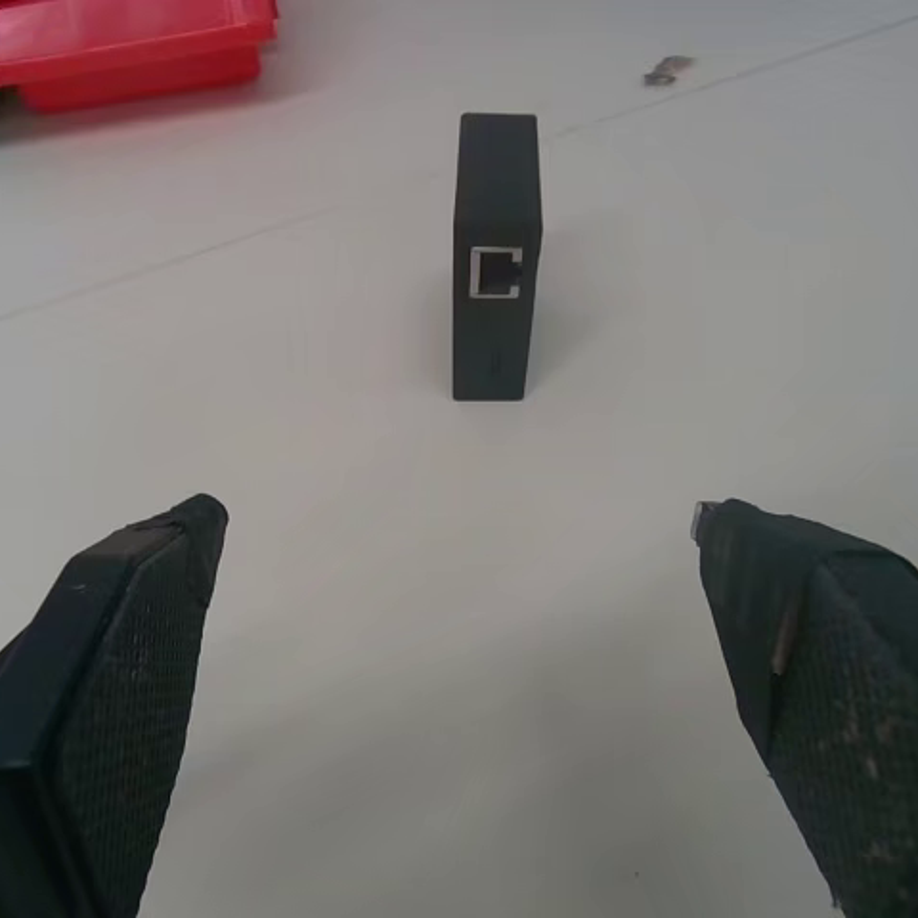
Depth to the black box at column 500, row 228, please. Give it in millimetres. Its depth is about 170 millimetres.
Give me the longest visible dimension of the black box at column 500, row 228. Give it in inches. 2.9 inches end to end.
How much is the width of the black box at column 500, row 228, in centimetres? 1.9 centimetres or so.
